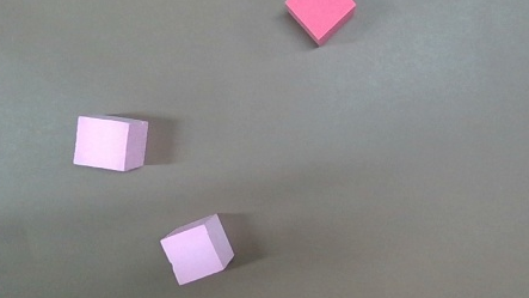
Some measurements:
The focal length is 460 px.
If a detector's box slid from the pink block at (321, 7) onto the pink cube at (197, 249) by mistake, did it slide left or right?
Left.
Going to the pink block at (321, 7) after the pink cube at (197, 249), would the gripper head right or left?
Right.
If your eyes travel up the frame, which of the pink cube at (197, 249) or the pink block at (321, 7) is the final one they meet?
The pink block.
